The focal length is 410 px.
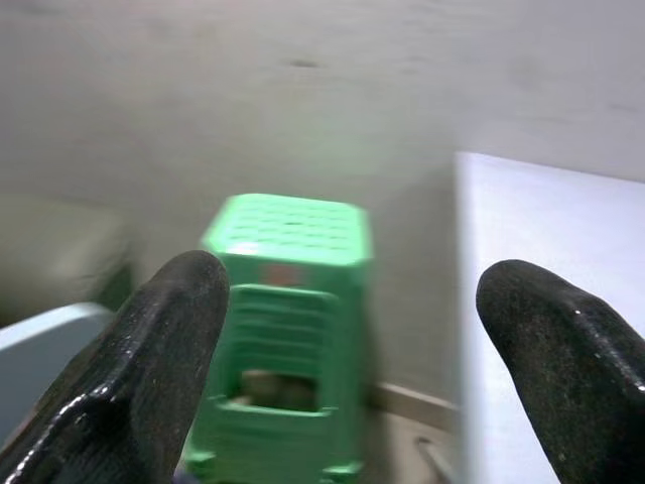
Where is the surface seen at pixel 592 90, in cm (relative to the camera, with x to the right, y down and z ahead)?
(53.2, -31.0, 80.8)

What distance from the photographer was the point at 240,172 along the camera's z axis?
0.93 metres

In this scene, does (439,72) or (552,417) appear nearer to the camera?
(552,417)

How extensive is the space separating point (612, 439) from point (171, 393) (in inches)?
2.72

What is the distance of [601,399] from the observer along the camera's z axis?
2.46 inches

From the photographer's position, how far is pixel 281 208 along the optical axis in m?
0.73

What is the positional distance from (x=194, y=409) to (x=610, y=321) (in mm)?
77

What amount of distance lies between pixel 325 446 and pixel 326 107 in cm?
68.3

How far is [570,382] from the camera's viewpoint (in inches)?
2.71

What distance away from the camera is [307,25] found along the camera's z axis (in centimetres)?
78.9

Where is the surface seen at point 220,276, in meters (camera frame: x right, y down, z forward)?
(-0.025, 0.008, 0.097)

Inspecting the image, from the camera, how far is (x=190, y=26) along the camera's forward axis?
827mm

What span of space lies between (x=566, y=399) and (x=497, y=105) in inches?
33.41

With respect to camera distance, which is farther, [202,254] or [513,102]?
[513,102]

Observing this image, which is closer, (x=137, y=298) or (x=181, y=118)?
(x=137, y=298)

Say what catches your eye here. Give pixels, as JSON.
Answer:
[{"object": "green plastic stool", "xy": [286, 328]}]

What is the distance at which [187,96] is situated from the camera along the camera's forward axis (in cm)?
89.0

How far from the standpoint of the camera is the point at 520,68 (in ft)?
2.62
